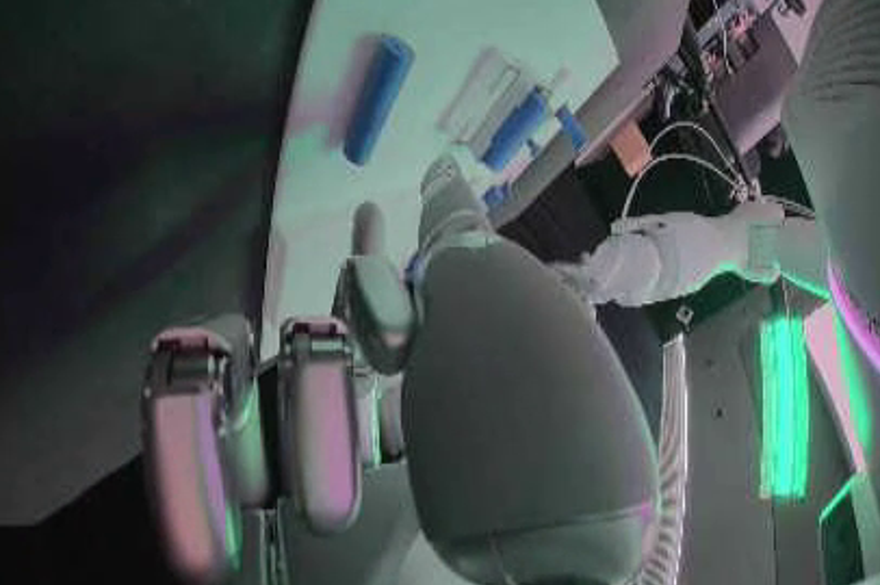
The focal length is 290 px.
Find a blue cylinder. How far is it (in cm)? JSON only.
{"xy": [391, 61], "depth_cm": 10.5}
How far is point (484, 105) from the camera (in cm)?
17.3
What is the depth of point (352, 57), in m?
0.10
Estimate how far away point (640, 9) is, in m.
0.21
